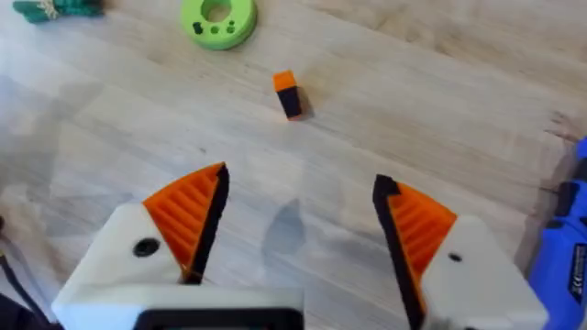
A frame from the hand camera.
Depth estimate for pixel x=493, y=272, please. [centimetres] That's 14.7 centimetres.
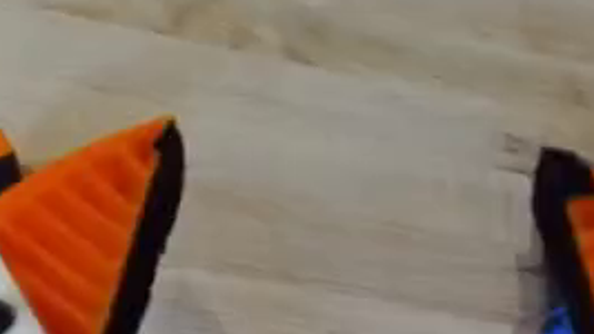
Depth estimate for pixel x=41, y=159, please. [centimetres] That's 44.4 centimetres.
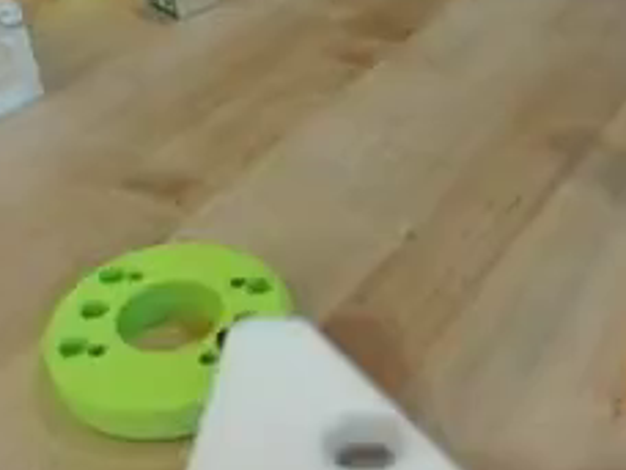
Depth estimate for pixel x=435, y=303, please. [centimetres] That's 41.0 centimetres.
